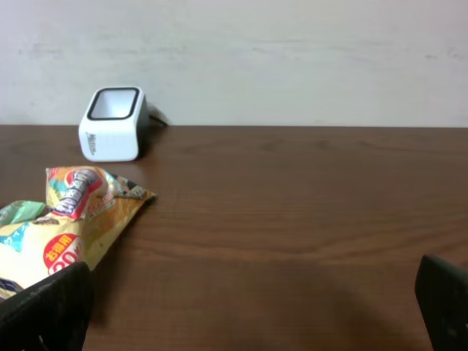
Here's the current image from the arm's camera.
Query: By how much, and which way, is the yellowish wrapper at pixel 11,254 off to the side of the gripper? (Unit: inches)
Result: left 6.8 in
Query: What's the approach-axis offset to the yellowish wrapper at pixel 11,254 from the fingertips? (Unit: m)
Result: ~0.108 m
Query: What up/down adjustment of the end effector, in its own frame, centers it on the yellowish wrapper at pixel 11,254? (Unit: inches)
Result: down 3.0 in
